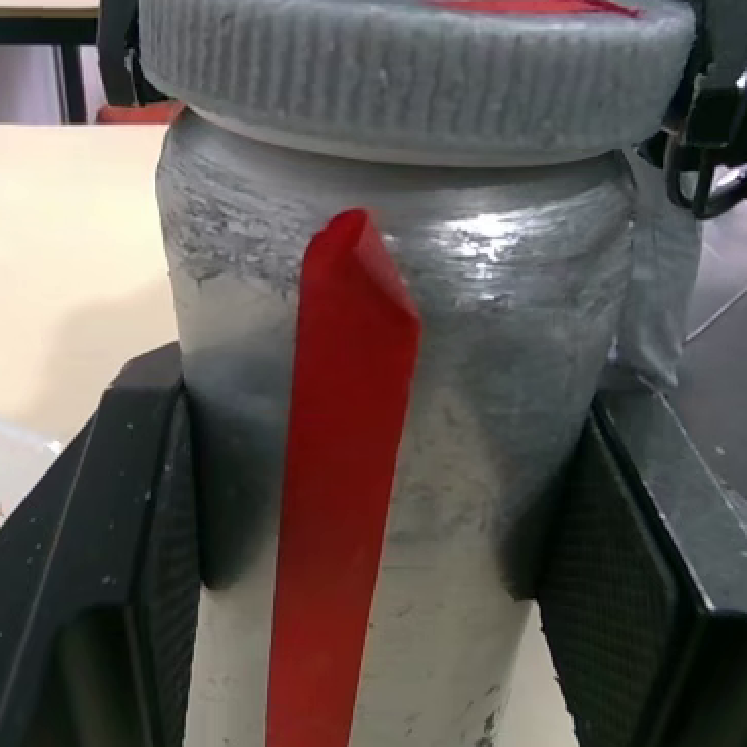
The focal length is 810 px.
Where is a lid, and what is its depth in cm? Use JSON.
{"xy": [366, 47], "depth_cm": 5.6}
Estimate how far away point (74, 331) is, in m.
0.370
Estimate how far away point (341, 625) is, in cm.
7.6
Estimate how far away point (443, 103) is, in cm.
5.7
